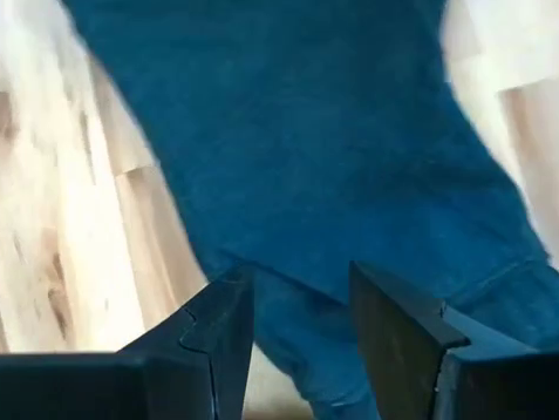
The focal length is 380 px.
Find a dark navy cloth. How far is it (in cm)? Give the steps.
Pixel: (329, 168)
Edge pixels: (189, 232), (458, 107)
Size in pixels = √((458 - 189)² + (232 - 107)²) = 297 px
True size ≈ 15.9 cm
Depth = focal length · true size / size in pixels = 380 · 15.9 / 297 = 20.3 cm
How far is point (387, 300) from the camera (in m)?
0.078
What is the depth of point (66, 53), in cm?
23.7
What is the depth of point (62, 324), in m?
0.230
